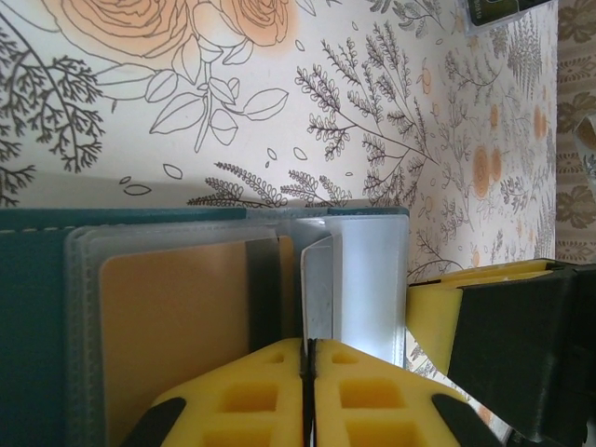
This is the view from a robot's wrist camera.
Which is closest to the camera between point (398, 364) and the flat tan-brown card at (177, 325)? the flat tan-brown card at (177, 325)
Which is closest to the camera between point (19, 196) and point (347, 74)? point (19, 196)
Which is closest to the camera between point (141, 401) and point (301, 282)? point (141, 401)
